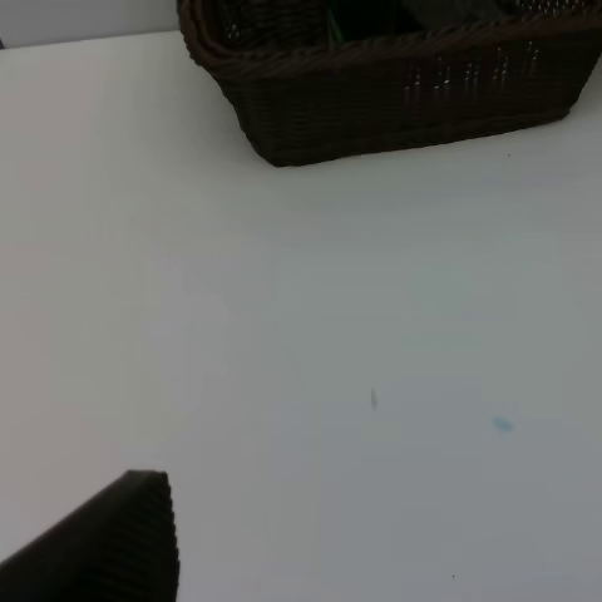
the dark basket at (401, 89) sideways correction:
0.5 cm to the left
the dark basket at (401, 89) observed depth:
50.3 cm
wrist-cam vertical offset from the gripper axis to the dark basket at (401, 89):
1.0 cm up
